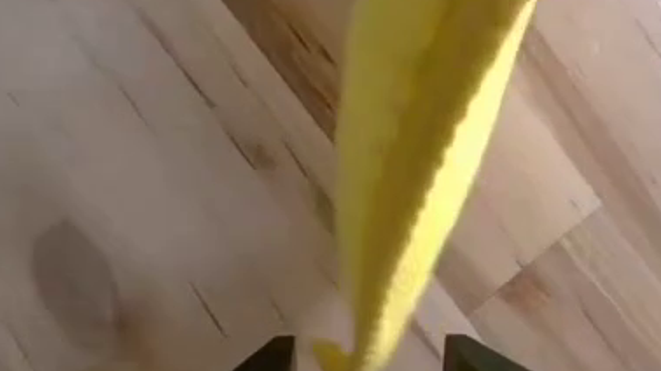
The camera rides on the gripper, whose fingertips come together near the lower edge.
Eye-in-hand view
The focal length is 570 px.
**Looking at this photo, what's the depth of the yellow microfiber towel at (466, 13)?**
Around 7.1cm.

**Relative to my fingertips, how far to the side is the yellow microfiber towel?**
About 0.7cm to the right.

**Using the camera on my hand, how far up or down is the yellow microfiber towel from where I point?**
Jog 6.0cm up.

